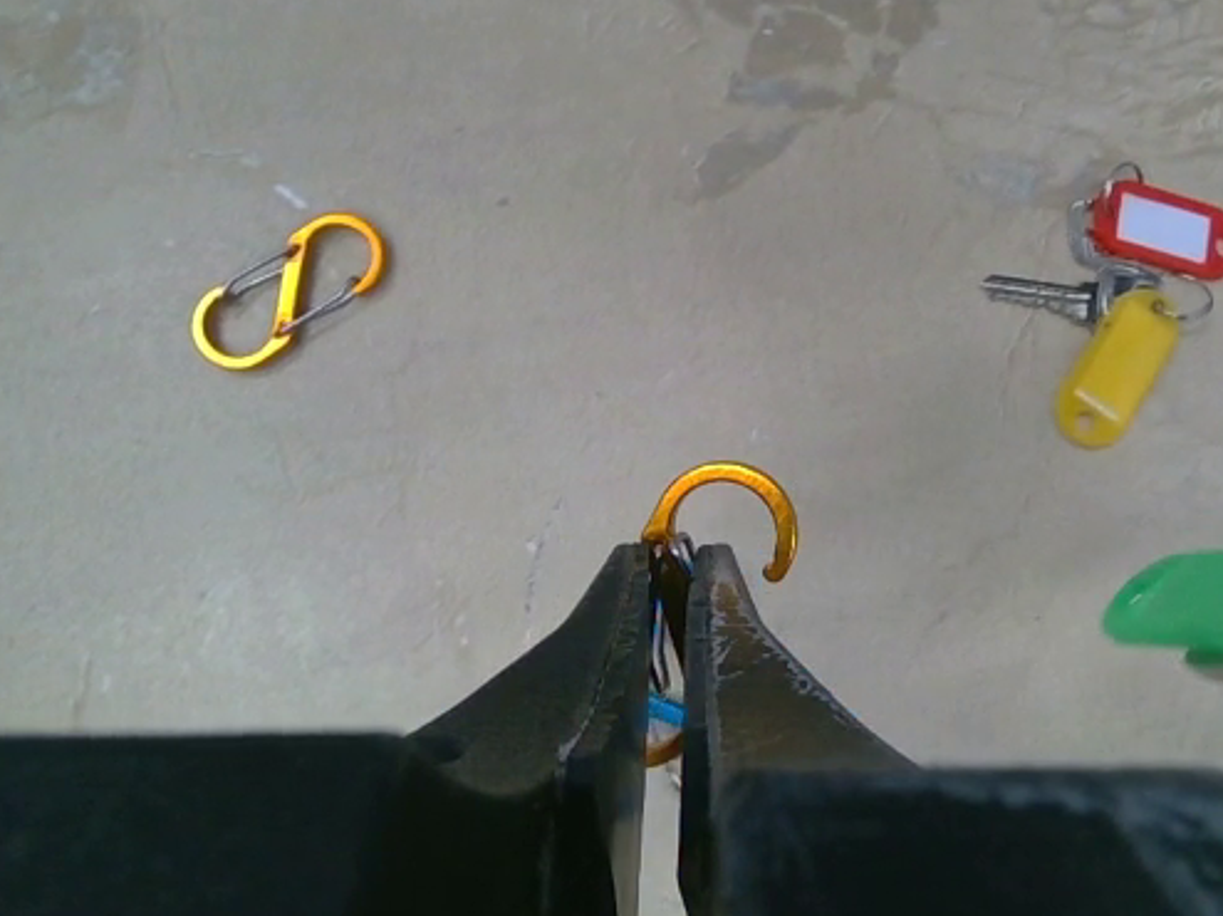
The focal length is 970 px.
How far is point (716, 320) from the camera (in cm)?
25.9
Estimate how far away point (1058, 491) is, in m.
0.267
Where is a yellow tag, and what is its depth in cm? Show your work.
Position in the image: (1127, 352)
Edges: (1074, 442), (1161, 295)
Size in pixels = √((1161 - 1074)² + (442 - 295)²) = 171 px
True size ≈ 4.9 cm
Depth = focal length · true size / size in pixels = 970 · 4.9 / 171 = 27.8 cm
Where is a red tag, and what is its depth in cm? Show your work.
Position in the image: (1145, 224)
Edges: (1158, 265), (1176, 193)
Size in pixels = √((1176 - 1158)² + (265 - 193)²) = 74 px
True size ≈ 2.3 cm
Depth = focal length · true size / size in pixels = 970 · 2.3 / 74 = 30.1 cm
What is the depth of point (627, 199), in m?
0.260
